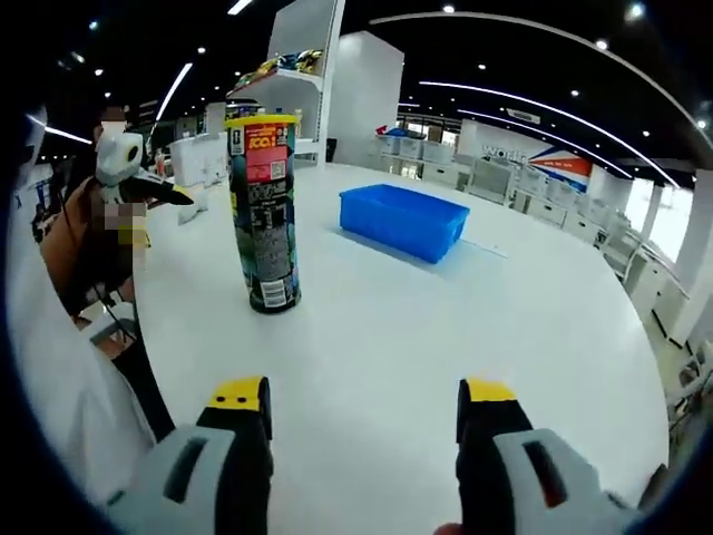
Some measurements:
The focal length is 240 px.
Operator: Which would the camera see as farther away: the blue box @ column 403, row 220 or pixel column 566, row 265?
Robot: Pixel column 566, row 265.
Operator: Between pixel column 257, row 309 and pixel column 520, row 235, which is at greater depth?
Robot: Pixel column 520, row 235.
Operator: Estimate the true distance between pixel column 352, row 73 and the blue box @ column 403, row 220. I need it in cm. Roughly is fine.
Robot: About 297 centimetres.
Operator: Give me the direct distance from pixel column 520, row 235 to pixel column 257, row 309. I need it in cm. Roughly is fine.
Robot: About 70 centimetres.
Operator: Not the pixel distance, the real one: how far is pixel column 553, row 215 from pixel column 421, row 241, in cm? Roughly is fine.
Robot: About 214 centimetres.
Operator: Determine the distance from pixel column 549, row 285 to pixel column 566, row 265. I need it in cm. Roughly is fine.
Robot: About 19 centimetres.
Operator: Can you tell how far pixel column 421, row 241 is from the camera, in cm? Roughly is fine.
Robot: About 38 centimetres.
